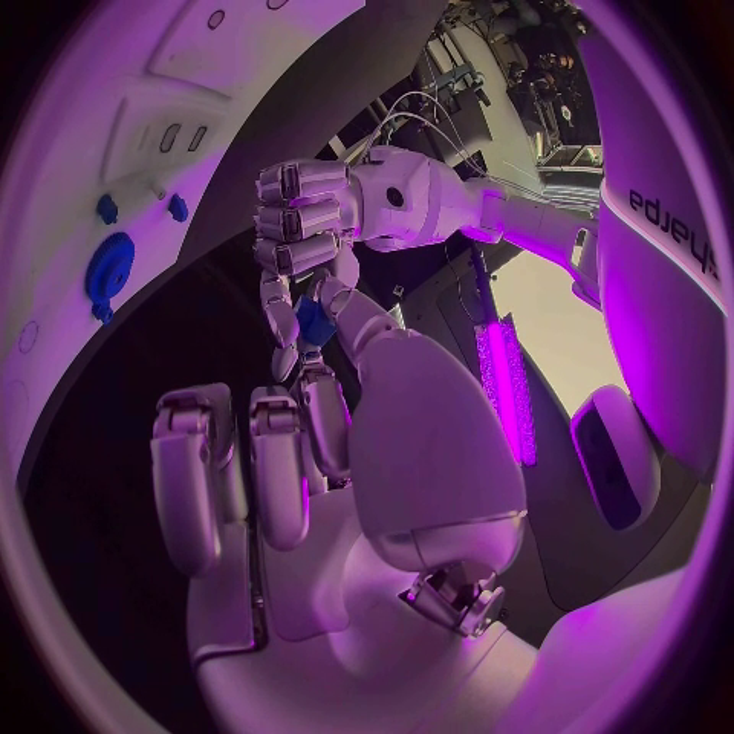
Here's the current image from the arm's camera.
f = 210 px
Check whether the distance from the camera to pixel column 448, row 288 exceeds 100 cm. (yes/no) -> Yes.
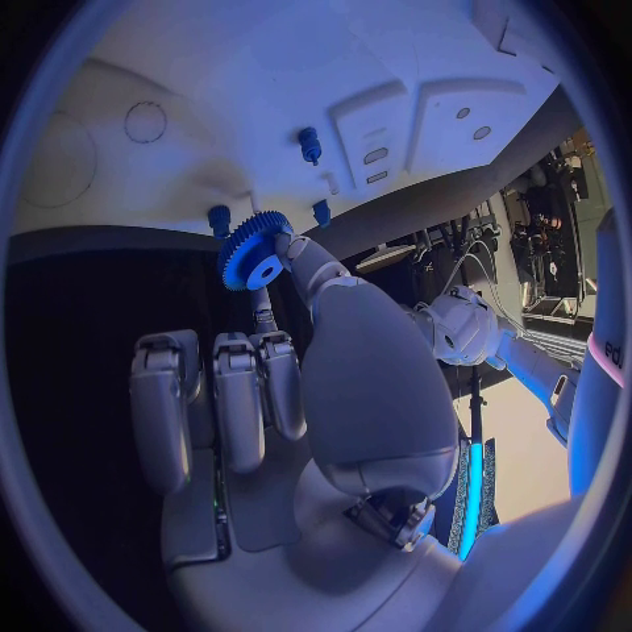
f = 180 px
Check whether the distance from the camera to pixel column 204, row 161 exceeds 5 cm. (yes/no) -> Yes.
